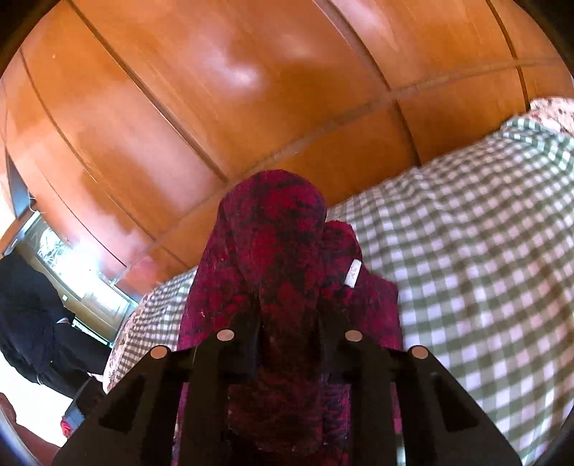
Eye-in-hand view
Depth of the spot at (367, 158) from the viewer?
(A) 41.1 centimetres
(B) 21.8 centimetres
(C) 11.6 centimetres
Answer:
(A) 41.1 centimetres
Which is nearer in depth, the spot at (150, 107) or the spot at (104, 302)?
(A) the spot at (150, 107)
(B) the spot at (104, 302)
Answer:
(A) the spot at (150, 107)
What's the camera's distance to the spot at (419, 323)?
(A) 28.2 centimetres
(B) 19.2 centimetres
(C) 13.0 centimetres
Answer:
(B) 19.2 centimetres
depth from camera for the spot at (374, 192)
(A) 69.9 centimetres
(B) 39.3 centimetres
(C) 124.3 centimetres
(D) 221.2 centimetres
Answer:
(B) 39.3 centimetres
Answer this for the image: the spot at (124, 268) closer to the camera than the spot at (126, 361)?
(A) No
(B) Yes
Answer:
(A) No
What distance is there between the spot at (124, 268) and the spot at (367, 158)?
(A) 260.3 centimetres
(B) 68.6 centimetres
(C) 107.0 centimetres
(D) 166.9 centimetres
Answer:
(C) 107.0 centimetres
